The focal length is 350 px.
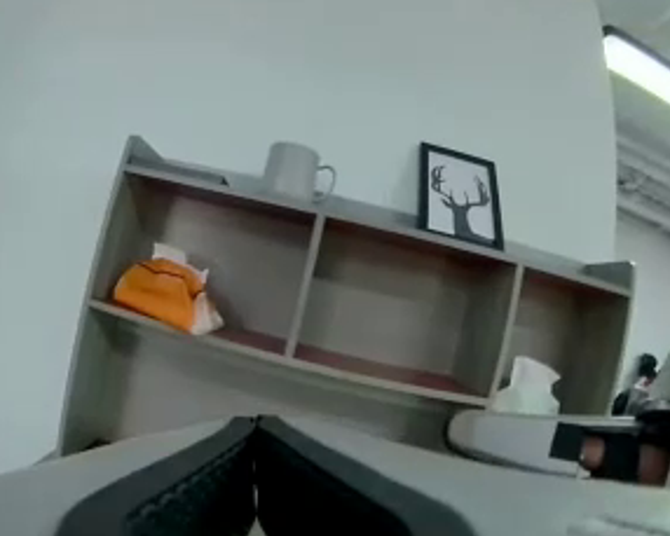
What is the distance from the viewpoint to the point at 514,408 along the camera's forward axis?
0.563 meters

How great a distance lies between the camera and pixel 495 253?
0.525 m

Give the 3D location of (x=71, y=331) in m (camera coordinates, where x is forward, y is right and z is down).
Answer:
(0.553, -0.494, 0.130)

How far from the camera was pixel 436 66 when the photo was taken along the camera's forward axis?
2.199ft

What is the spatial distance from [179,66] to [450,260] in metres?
0.649

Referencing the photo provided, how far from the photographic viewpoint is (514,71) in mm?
695

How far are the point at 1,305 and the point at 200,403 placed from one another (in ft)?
1.562

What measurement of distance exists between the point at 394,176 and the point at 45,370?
2.555ft

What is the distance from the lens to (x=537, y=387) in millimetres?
590

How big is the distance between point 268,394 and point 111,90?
2.250 feet

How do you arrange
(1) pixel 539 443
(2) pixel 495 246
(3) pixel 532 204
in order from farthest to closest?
(3) pixel 532 204 > (2) pixel 495 246 > (1) pixel 539 443

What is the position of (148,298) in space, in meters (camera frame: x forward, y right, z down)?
(0.461, -0.265, 0.047)

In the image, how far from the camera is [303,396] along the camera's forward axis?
1.981ft

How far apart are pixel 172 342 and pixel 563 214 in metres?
0.804

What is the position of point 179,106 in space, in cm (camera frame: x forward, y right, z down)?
(60.0, -29.5, -31.7)

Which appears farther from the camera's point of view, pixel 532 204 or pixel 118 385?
pixel 532 204

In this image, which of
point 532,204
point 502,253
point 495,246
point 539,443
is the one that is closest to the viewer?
point 539,443

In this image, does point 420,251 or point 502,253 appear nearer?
point 502,253

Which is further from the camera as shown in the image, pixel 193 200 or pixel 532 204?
pixel 532 204

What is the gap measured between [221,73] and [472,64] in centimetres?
52.4

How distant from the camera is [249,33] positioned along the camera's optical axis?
0.625 metres

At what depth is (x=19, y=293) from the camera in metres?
0.540

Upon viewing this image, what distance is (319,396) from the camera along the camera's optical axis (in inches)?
23.90
